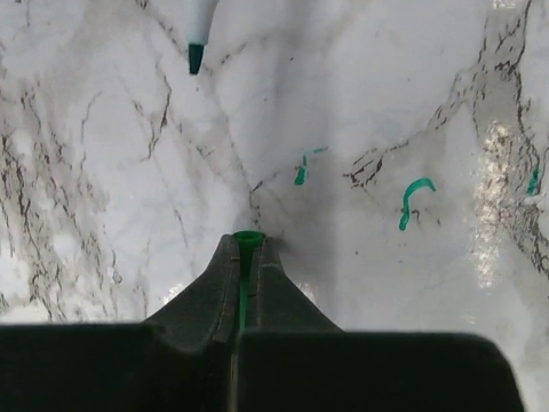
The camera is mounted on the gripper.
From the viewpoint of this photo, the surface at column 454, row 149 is 13.5 cm away.
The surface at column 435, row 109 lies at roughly 13.3 cm from the camera.
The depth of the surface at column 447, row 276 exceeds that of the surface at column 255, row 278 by 3.9 cm.
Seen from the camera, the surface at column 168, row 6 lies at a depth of 13.8 cm.
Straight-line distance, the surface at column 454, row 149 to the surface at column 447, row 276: 4.2 cm.
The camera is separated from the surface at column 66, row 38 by 14.7 cm.
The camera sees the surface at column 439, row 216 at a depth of 14.2 cm.
